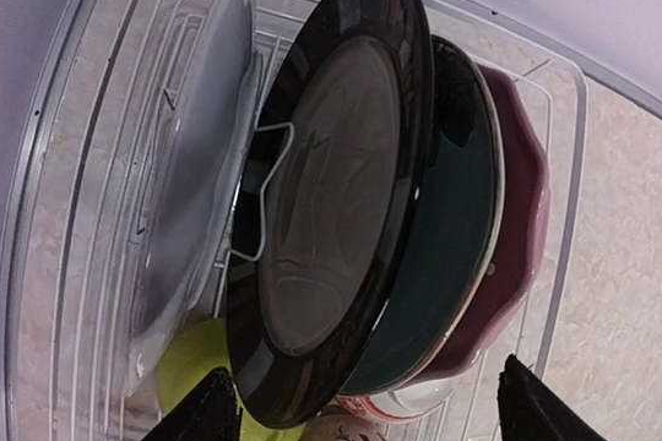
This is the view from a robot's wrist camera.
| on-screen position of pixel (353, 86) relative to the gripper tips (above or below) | above |
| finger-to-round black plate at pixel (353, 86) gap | 4.9 inches |
